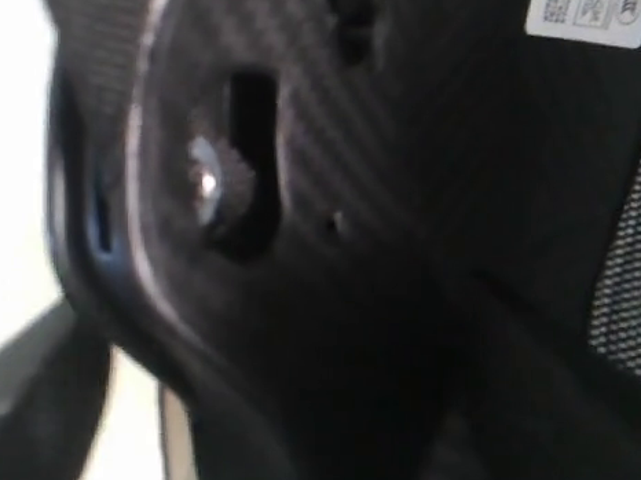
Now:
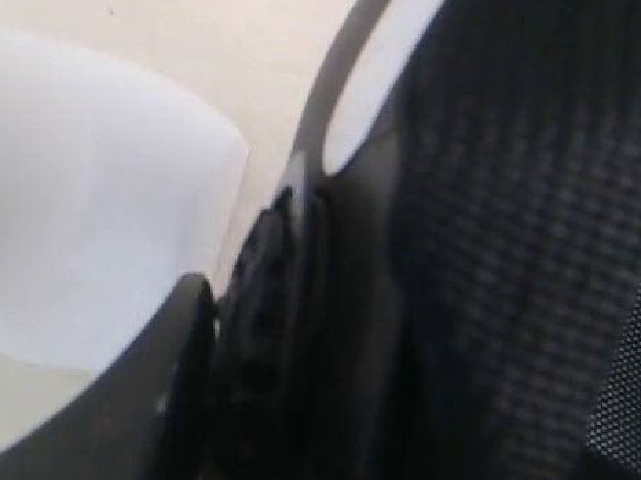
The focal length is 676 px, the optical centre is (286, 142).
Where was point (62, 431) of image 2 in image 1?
on the gripper
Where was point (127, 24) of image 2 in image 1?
out of view
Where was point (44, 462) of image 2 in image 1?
on the gripper
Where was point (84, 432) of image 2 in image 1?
on the gripper
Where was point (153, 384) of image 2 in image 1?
on the gripper
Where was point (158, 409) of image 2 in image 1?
on the gripper
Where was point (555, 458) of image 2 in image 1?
on the gripper
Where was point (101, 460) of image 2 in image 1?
on the gripper
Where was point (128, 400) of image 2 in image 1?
on the gripper
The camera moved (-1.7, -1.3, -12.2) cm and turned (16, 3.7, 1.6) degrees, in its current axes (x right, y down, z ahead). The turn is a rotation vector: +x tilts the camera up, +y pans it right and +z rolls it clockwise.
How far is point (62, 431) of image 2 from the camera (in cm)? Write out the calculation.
In image 1: it moves with the camera, so can't triangulate
Depth by eye ≈ 7.3 cm
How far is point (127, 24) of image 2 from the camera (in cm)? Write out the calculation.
In image 1: out of view, so can't triangulate
Depth by eye ≈ 36.7 cm
